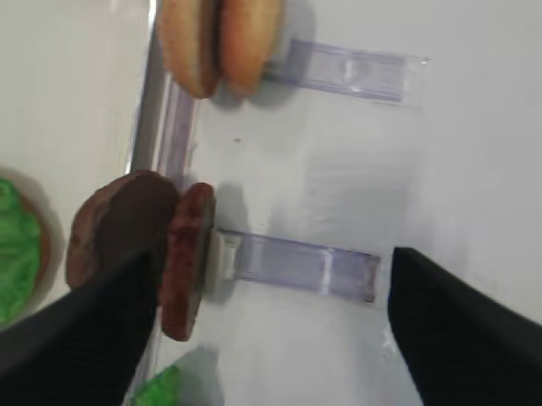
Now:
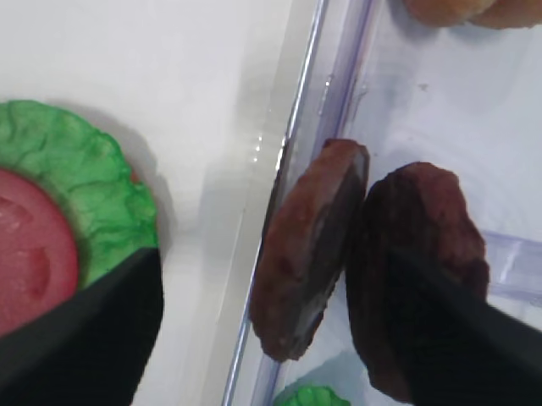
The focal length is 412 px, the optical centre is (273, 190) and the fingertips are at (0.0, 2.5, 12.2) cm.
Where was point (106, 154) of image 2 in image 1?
[6, 194]
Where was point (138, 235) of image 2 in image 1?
[27, 248]
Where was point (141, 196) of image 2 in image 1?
[28, 221]
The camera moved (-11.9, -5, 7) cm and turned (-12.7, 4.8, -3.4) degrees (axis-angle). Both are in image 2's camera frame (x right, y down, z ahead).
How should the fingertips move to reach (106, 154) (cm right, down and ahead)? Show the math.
In image 1: (6, 194)
Lens distortion: small
With the camera's turn undone = (6, 194) rotated by (12.7, -4.8, 3.4) degrees = (-52, 80)
Disparity in x = -52 - 106 = -158 px
Pixels from centre = -52 - 273 = -325 px
Depth = (focal length · move right - pixels from centre · move ahead) / disparity = (412 · (-11.9) - (-325) · 7) / (-158) = (-4902.8 - (-2275)) / (-158) = -2627.8 / (-158) = 16.6 cm
Right of the camera = (x - centre x) · depth / focal length = (106 - 273) · 16.6 / 412 = -6.7 cm
Down from the camera = (y - centre y) · depth / focal length = (154 - 190) · 16.6 / 412 = -1.5 cm
From the fingertips = (right, down, depth) - fingertips = (-6.7, -1.5, 16.6) - (0.0, 2.5, 12.2) = (-6.7, -4.0, 4.4) cm
If I closed now, would that point be between the fingertips? no
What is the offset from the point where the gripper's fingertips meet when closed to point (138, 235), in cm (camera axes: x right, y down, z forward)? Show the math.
In image 1: (27, 248)
Lens distortion: small
With the camera's turn undone = (27, 248) rotated by (12.7, -4.8, 3.4) degrees = (-22, 140)
Disparity in x = -22 - 138 = -160 px
Pixels from centre = -22 - 273 = -295 px
Depth = (focal length · move right - pixels from centre · move ahead) / disparity = (412 · (-11.9) - (-295) · 7) / (-160) = (-4902.8 - (-2065)) / (-160) = -2837.8 / (-160) = 17.7 cm
Right of the camera = (x - centre x) · depth / focal length = (138 - 273) · 17.7 / 412 = -5.8 cm
Down from the camera = (y - centre y) · depth / focal length = (235 - 190) · 17.7 / 412 = 1.9 cm
From the fingertips = (right, down, depth) - fingertips = (-5.8, 1.9, 17.7) - (0.0, 2.5, 12.2) = (-5.8, -0.6, 5.5) cm
If I closed now, would that point be between the fingertips? no
